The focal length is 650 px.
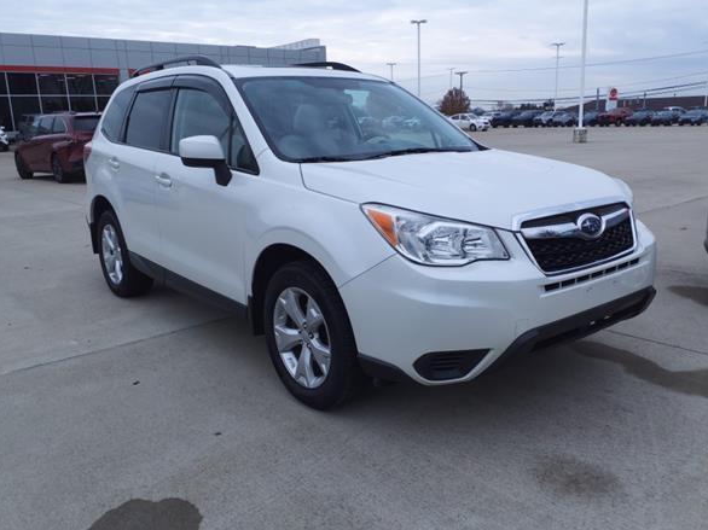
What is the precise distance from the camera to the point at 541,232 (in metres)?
3.01

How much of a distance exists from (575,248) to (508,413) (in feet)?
3.25

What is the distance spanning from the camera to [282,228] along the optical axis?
11.3 ft

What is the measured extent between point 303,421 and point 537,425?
1.22 meters

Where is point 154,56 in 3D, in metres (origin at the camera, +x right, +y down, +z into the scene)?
(-13.89, -14.52, 45.22)

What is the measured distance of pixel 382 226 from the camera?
9.76 ft

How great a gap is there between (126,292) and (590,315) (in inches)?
165

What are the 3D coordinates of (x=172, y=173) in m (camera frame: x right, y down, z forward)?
(-1.27, -0.64, 4.54)

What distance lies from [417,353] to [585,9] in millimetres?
34963

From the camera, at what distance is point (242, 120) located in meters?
3.89

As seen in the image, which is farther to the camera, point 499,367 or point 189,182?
point 189,182

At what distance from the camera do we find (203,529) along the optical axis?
2662 mm

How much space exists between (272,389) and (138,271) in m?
2.31

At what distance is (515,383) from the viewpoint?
3858 millimetres

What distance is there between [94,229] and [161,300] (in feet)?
3.35

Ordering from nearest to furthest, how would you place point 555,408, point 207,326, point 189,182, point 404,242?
1. point 404,242
2. point 555,408
3. point 189,182
4. point 207,326

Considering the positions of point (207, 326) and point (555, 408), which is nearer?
point (555, 408)

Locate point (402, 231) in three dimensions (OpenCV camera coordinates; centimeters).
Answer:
(22, -15, 293)

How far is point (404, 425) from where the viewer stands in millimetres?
3418

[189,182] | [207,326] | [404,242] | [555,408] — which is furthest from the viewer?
[207,326]

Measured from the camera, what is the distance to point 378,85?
482 cm

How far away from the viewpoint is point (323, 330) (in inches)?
134
